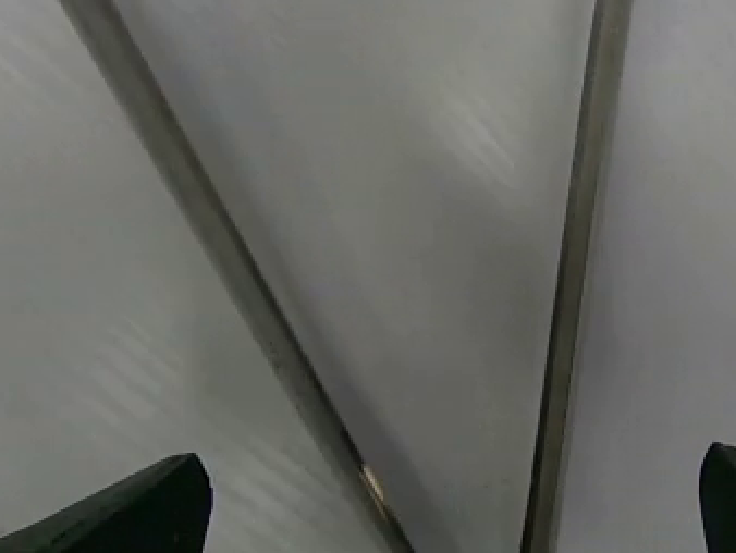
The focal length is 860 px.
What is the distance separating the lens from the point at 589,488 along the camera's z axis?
194 millimetres

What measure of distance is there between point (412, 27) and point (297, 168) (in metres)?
0.036

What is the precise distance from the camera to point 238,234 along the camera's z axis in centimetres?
18.0

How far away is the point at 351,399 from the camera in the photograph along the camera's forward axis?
18.8 centimetres

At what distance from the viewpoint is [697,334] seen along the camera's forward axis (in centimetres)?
18.6

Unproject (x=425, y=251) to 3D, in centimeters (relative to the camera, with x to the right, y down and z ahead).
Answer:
(1.2, -0.5, 18.1)

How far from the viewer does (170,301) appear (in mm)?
183

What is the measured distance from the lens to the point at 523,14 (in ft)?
0.560

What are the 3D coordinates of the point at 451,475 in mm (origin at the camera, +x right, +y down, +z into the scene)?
(19, 45, 192)

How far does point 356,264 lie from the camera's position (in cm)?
18.1

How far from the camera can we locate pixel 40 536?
107mm

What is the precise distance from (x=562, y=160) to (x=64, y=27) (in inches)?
3.86

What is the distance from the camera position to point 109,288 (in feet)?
0.597

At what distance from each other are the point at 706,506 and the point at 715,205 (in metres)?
0.071

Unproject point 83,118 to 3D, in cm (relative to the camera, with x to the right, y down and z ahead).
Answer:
(-5.3, -3.0, 17.5)

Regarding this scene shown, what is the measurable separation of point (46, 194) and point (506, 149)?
9.1 cm

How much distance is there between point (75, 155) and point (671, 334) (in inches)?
5.06

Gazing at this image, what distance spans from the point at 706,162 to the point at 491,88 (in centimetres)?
4.9

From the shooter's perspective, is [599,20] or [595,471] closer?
[599,20]

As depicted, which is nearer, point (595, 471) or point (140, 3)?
point (140, 3)
